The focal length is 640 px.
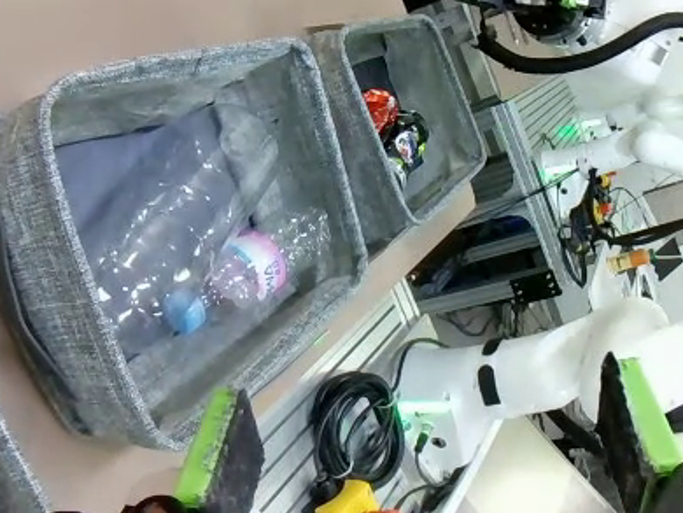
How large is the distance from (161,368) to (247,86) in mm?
247

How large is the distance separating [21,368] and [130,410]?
9.8cm

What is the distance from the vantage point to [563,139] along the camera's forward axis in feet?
6.996

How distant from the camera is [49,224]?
0.994 feet

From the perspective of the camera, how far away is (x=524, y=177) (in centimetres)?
181.4

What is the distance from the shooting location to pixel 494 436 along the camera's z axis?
1035 millimetres

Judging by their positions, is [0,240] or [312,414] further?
[312,414]

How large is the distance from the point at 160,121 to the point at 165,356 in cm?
18.3

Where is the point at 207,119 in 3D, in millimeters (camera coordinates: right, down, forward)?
(-119, -118, 541)

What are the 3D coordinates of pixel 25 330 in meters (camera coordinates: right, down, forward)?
(-0.185, 0.044, 0.340)

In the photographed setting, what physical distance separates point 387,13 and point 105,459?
740mm

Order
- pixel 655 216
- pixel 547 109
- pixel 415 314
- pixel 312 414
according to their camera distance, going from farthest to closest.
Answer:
pixel 655 216 → pixel 547 109 → pixel 415 314 → pixel 312 414

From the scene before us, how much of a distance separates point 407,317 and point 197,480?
0.910 metres

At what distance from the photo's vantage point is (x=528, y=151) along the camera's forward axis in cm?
180.5

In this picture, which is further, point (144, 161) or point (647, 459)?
point (144, 161)

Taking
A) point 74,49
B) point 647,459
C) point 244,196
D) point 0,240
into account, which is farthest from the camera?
point 244,196

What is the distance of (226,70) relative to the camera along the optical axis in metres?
0.448

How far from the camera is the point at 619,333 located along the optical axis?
0.732m

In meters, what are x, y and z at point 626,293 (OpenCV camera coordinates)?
(1.012, 0.141, 2.116)

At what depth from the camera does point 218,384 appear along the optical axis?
1.417 ft

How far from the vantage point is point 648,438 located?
104 mm

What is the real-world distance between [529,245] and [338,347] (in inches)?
61.35

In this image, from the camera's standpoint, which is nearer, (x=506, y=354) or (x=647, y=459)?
(x=647, y=459)
